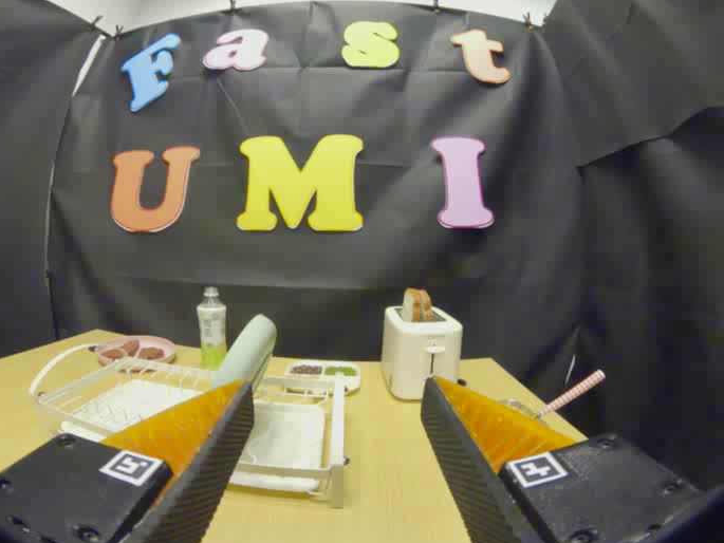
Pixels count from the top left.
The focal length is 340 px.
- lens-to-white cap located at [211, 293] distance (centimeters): 65.4
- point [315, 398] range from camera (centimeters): 56.6
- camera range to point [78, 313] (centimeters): 81.6
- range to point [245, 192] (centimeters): 87.8
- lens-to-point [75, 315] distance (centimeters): 81.5
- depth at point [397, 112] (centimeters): 91.4
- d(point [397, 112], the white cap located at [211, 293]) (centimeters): 77.6
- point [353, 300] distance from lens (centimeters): 90.8
